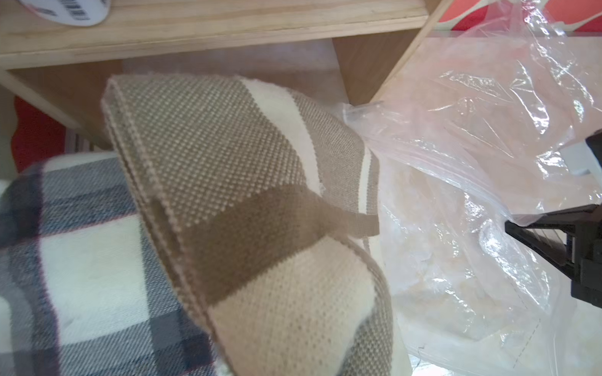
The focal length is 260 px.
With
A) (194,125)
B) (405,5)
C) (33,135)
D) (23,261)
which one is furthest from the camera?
(33,135)

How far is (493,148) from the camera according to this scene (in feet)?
1.602

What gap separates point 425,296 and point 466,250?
103 mm

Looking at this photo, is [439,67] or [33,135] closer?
[33,135]

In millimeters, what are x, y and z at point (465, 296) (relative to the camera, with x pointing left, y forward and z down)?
(-269, 417, 166)

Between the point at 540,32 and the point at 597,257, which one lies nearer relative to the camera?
the point at 597,257

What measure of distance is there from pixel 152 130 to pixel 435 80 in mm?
569

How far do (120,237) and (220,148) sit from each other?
182mm

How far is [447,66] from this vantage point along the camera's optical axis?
520 millimetres

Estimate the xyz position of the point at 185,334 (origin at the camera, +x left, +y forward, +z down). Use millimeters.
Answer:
(95, 210, 113)

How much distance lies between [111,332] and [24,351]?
7.3cm

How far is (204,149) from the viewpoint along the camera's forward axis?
0.225 feet

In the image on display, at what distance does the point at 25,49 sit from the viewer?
19.1 cm

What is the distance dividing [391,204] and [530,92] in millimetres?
401

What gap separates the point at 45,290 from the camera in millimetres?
197

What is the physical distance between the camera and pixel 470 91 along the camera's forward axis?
1.677 feet

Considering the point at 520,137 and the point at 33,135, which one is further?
the point at 520,137

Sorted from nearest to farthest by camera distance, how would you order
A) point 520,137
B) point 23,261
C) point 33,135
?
1. point 23,261
2. point 33,135
3. point 520,137

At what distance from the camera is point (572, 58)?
1.881ft

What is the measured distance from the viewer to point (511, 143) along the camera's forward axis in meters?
0.497

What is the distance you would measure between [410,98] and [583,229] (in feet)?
1.074

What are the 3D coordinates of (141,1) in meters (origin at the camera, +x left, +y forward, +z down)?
(0.133, 0.213, -0.145)

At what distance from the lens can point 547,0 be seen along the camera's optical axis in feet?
1.746
